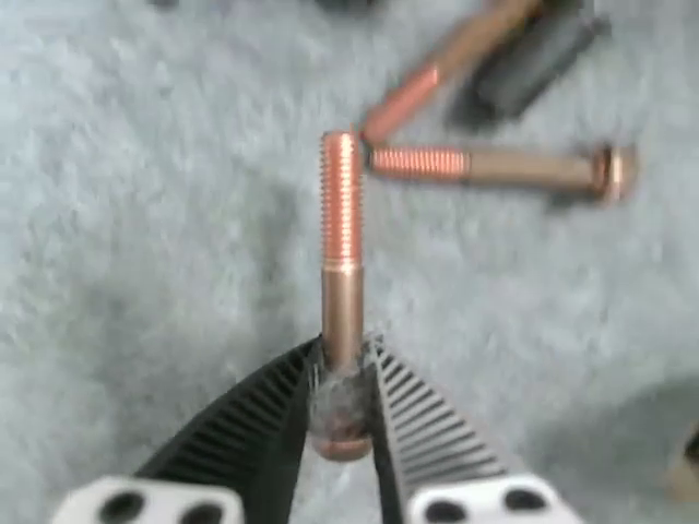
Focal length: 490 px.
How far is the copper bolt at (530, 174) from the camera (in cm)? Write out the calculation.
True size ≈ 7.7 cm
Edge pixels: (378, 174), (637, 174)
Apparent size = 637 - 378 = 259 px
Distance from the camera = focal length · true size / apparent size = 490 · 7.7 / 259 = 14.6 cm
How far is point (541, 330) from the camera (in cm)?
17.4
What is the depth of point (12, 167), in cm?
17.9
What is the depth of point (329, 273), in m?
0.116
